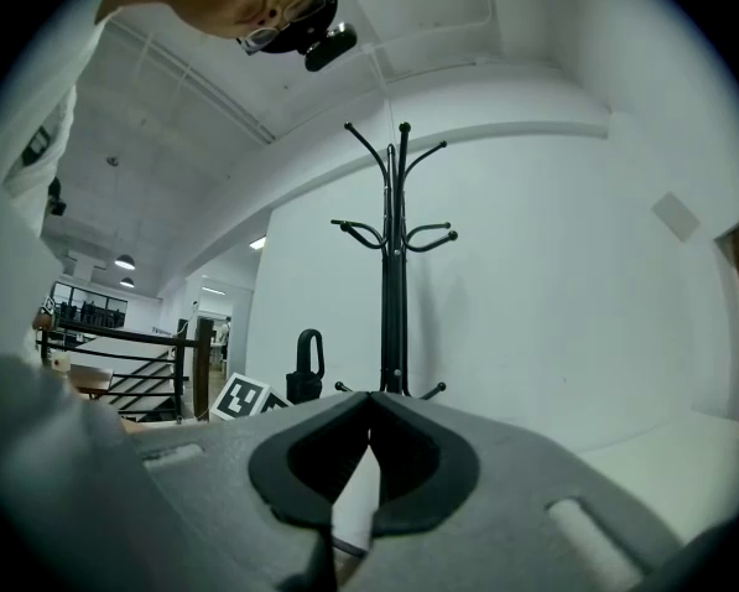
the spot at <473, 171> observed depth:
72.4 cm.
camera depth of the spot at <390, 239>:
42.2 cm.
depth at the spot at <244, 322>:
461.4 cm.
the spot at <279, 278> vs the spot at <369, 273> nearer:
The spot at <369, 273>.
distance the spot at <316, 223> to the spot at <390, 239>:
83.0 cm.
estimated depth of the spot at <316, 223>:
109.0 cm.
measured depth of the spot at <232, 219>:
173.8 cm.
